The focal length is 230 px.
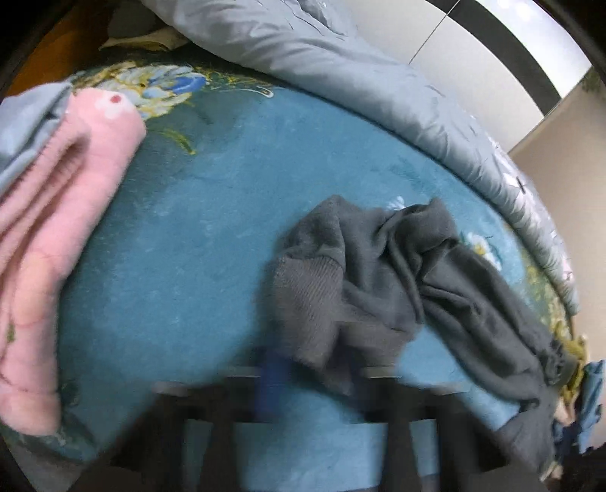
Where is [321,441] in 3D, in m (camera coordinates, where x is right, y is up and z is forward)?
(0.009, -0.110, 0.115)

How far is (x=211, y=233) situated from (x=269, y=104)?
0.652ft

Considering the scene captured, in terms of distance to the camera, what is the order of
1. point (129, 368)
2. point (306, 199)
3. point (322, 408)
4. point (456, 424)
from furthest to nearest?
point (306, 199)
point (322, 408)
point (129, 368)
point (456, 424)

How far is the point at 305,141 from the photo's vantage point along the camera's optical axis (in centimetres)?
22.4

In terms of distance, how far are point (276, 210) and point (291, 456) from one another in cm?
17.3

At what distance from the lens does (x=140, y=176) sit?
0.469 ft

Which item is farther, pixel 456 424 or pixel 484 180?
pixel 484 180

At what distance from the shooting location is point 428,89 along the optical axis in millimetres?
368

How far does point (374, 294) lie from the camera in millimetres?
148

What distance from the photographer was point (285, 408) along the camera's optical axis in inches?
4.67

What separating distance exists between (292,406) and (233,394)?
6.4 centimetres

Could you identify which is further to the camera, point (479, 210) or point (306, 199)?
point (479, 210)

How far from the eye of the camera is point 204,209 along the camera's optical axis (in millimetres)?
153

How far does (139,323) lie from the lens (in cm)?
10.7

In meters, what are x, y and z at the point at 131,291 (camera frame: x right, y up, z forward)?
(-0.107, -0.016, 0.112)

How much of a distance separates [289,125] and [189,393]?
0.859ft

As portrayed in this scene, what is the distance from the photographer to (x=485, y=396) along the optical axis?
0.171m

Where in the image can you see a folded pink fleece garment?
(57, 235)
